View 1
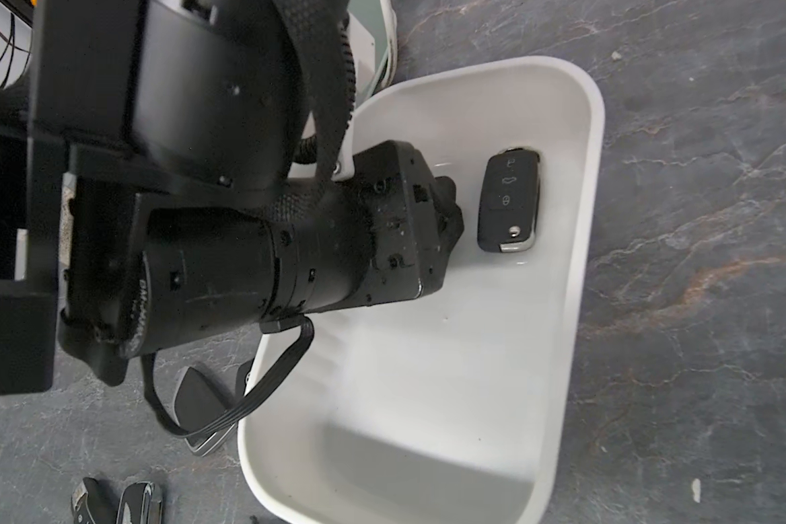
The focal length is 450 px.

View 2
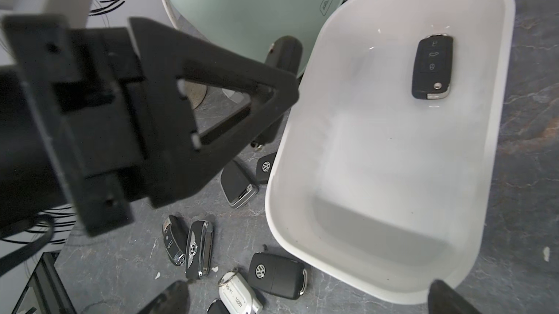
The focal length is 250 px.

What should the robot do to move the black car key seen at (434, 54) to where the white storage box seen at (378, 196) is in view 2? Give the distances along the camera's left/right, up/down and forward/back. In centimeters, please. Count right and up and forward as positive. (-5.6, -12.9, -0.4)
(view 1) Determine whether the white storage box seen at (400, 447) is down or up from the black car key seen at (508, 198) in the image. down
